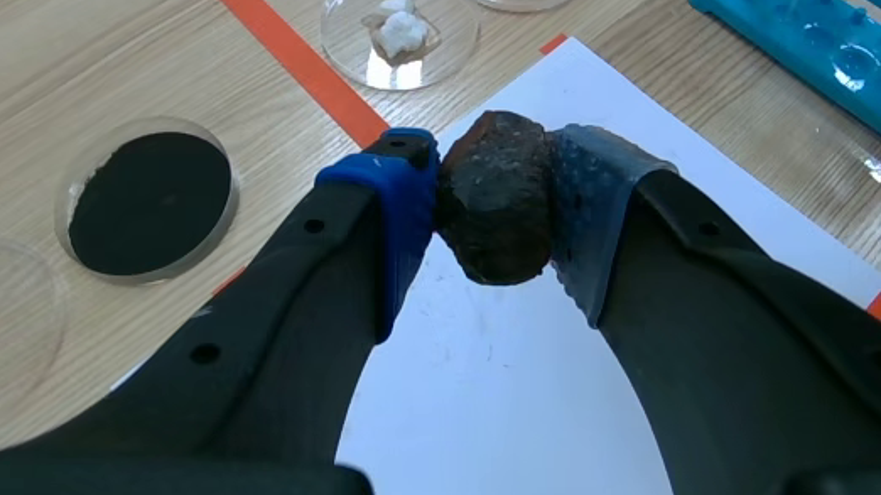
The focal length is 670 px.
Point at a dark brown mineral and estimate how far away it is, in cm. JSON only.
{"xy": [493, 188], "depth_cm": 12.0}
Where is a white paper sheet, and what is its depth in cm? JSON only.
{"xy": [498, 431], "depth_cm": 28.0}
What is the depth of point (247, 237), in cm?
32.7
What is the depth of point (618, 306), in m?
0.115
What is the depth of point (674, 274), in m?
0.095
